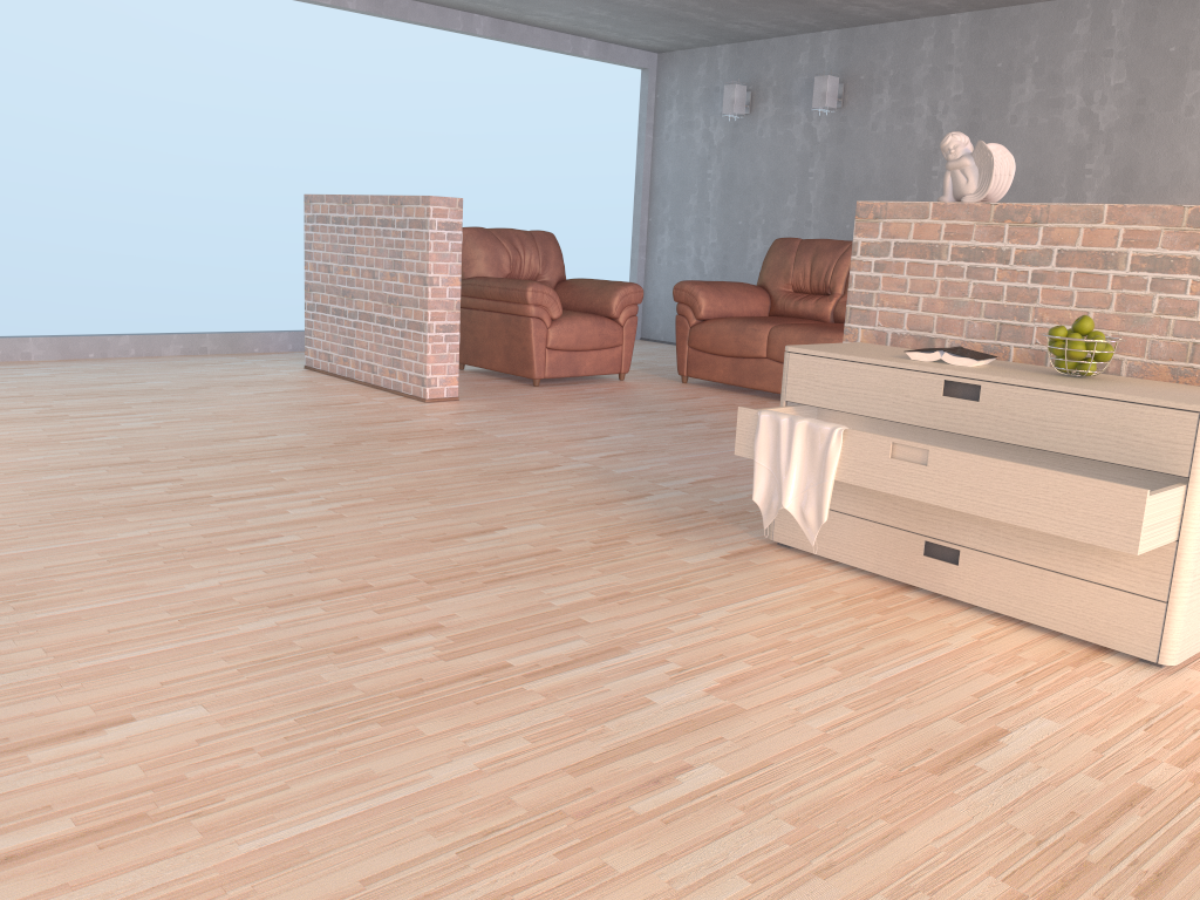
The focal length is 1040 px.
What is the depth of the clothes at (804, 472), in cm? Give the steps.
Edge pixels: (838, 424), (813, 550)
Physical size ≈ 35.0 cm
Size in the image = √((838 − 813)² + (550 − 424)²) = 128 px
Distance = focal length × physical size ÷ size in the image = 1040 × 35.0 ÷ 128 = 284.4 cm
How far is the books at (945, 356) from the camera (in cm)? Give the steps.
Edge pixels: (906, 350), (994, 359)
Physical size ≈ 24.3 cm
Size in the image = √((994 − 906)² + (359 − 350)²) = 88 px
Distance = focal length × physical size ÷ size in the image = 1040 × 24.3 ÷ 88 = 287.2 cm
